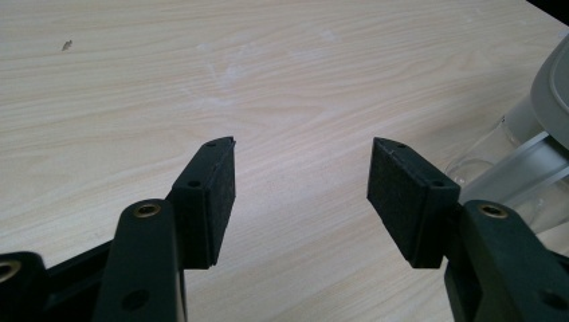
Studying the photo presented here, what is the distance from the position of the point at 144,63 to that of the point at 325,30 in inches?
7.99

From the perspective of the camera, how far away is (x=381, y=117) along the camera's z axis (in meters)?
0.269

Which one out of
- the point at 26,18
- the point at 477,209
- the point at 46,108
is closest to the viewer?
the point at 477,209

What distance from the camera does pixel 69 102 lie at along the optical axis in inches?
8.60

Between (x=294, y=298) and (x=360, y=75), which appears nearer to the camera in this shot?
(x=294, y=298)

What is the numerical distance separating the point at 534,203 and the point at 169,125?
0.249 meters

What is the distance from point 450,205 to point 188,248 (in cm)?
7.3

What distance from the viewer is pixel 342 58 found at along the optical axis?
1.023 feet

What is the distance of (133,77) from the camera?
0.245m

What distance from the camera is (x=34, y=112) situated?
0.209 m

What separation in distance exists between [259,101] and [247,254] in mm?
133

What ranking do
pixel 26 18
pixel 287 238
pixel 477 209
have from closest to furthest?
pixel 477 209 < pixel 287 238 < pixel 26 18

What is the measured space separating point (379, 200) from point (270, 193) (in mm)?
103

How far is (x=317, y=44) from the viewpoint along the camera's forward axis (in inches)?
12.53

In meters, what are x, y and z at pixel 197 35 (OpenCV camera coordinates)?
(-0.086, -0.126, 0.293)

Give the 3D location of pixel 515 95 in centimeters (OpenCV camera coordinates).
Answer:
(26.6, -7.4, 32.9)

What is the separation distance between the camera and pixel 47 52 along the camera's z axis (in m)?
0.244

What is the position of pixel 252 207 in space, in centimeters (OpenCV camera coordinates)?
(-2.0, 3.1, 19.5)

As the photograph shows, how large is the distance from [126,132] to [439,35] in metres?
0.389

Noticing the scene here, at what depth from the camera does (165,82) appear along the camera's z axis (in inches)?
9.75

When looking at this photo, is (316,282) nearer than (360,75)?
Yes

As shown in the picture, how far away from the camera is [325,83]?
28.2 cm
